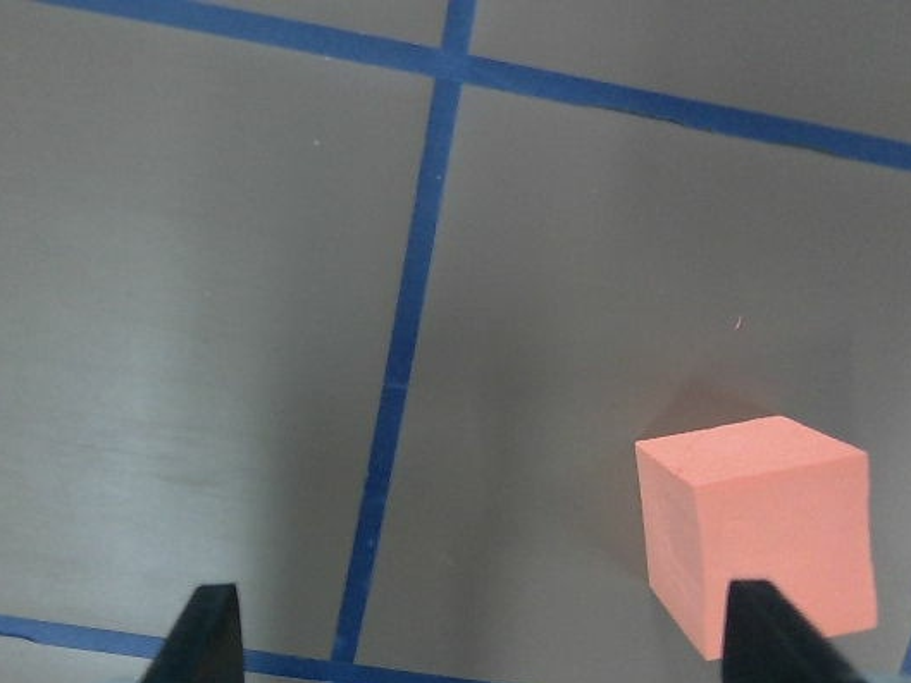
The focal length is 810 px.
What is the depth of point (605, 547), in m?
0.33
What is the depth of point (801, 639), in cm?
12.2
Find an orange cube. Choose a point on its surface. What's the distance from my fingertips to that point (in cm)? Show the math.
Where the fingertips would meet: pixel (480, 605), depth: about 15.9 cm
Orange cube: pixel (762, 498), depth: about 26.5 cm
Ahead = object depth - fingertip depth = 26.5 - 15.9 = 10.6 cm
Right of the fingertips: about 10.0 cm
Down from the fingertips: about -1.0 cm
Straight-line distance = sqrt(ahead^2 + right^2 + down^2) = sqrt(10.6^2 + 10.0^2 + (-1.0)^2) = 14.6 cm
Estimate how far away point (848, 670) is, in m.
0.11
